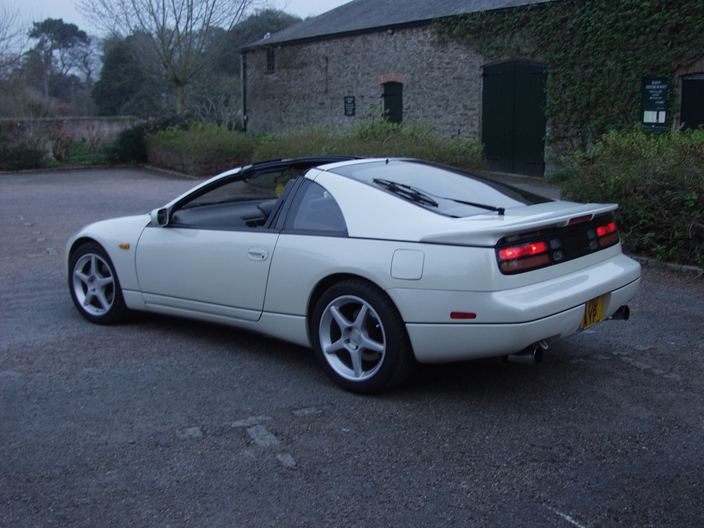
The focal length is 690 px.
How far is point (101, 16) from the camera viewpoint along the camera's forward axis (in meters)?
29.6

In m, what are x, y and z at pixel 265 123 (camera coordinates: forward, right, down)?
(28.05, -3.54, -5.71)

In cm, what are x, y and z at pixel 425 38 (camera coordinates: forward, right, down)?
(1988, 213, -652)

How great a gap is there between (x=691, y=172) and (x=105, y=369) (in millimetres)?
6003

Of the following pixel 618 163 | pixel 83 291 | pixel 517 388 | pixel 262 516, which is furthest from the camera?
pixel 618 163

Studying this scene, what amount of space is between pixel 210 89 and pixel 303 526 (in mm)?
38089

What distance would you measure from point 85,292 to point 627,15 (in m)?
13.7

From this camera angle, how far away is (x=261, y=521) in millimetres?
2682

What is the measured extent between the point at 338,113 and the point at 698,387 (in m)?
21.0

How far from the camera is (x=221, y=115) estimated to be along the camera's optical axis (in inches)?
1271

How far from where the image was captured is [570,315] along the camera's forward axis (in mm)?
3654

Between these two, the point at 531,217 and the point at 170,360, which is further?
the point at 170,360

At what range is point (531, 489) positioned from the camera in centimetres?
289

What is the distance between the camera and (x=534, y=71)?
17250 mm

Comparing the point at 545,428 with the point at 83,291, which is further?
the point at 83,291

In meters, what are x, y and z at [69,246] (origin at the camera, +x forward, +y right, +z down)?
(5.68, -2.33, -0.15)

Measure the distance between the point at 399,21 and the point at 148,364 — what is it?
59.7 feet

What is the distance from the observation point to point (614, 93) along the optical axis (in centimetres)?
1580

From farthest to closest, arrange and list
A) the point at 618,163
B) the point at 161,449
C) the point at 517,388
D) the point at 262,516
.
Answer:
the point at 618,163 > the point at 517,388 > the point at 161,449 > the point at 262,516

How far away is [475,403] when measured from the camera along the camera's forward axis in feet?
12.5

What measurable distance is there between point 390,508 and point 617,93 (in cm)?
1510

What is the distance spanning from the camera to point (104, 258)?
539 cm

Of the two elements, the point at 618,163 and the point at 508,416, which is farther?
the point at 618,163
